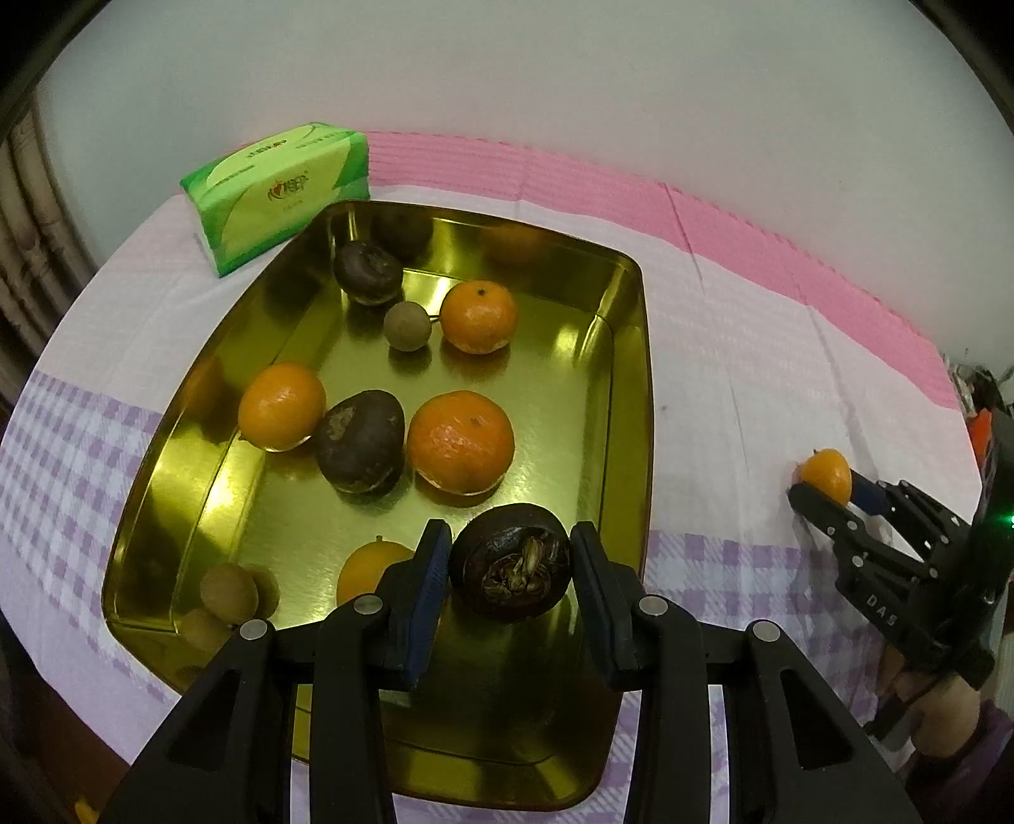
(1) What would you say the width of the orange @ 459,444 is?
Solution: 4.0 cm
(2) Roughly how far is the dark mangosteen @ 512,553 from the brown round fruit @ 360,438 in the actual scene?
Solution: 7.1 cm
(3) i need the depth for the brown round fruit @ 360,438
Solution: 13.6 cm
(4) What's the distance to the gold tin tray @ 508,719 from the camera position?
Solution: 11.8 cm
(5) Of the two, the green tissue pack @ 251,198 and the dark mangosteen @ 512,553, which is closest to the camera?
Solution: the dark mangosteen
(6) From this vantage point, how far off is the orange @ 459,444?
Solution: 13.7 cm
